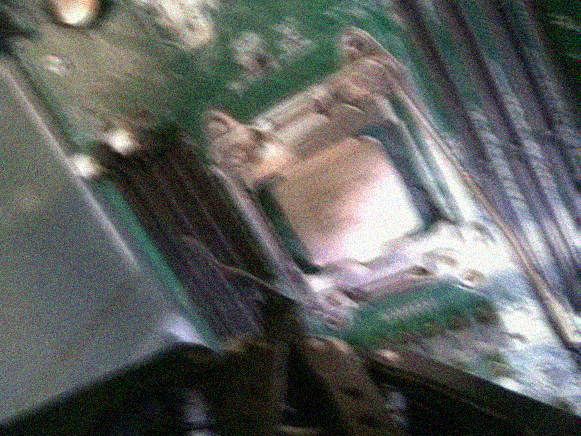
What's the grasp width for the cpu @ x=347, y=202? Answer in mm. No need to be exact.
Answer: Approximately 43 millimeters.
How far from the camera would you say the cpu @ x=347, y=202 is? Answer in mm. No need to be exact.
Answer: Approximately 150 millimeters.
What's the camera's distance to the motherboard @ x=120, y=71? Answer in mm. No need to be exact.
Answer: Approximately 164 millimeters.
